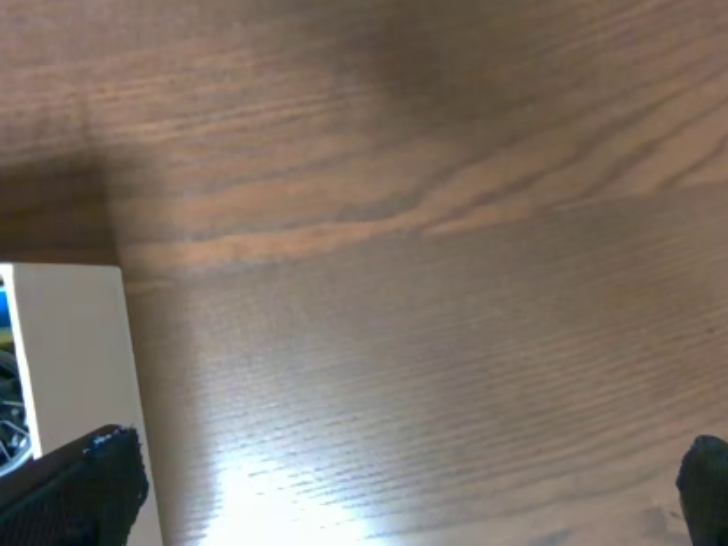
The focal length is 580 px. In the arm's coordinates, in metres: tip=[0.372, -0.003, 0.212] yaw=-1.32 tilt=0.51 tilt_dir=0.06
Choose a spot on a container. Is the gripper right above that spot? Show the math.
Container: at (76, 393)
Spot straight below the gripper: (364, 359)
Error right in the picture ≈ -0.122 m
Error up in the picture ≈ -0.008 m
Picture right, in the arm's axes = (cos(yaw), sin(yaw)) = (cos(-1.32), sin(-1.32)) = (0.248, -0.969)
Picture up, in the arm's axes = (-sin(yaw), cos(yaw)) = (0.969, 0.248)
Move = error right * picture right + error up * picture up = -0.122 * (0.248, -0.969) + (-0.008) * (0.969, 0.248) = (-0.038, 0.116) m
New position = tip + move = (0.372, -0.003) + (-0.038, 0.116) = (0.334, 0.113) m
Length of the move = sqrt((-0.038)^2 + 0.116^2) = 0.122 m
Lined up (within 0.02 m)? 0.122 >= 0.02, so no
